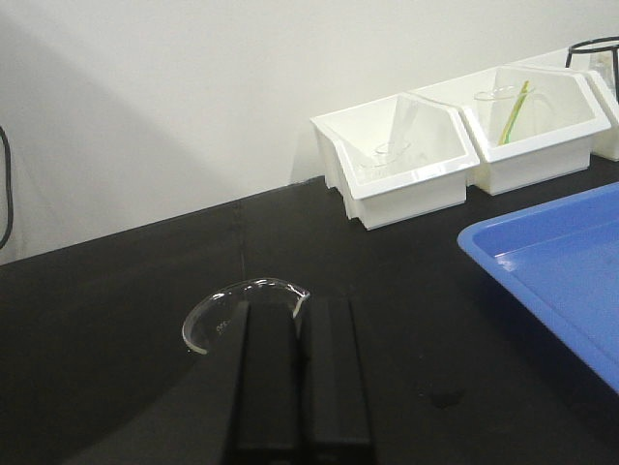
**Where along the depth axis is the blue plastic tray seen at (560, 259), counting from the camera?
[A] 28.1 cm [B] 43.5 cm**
[B]

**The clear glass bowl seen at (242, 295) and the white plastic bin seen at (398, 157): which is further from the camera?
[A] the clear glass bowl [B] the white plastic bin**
[B]

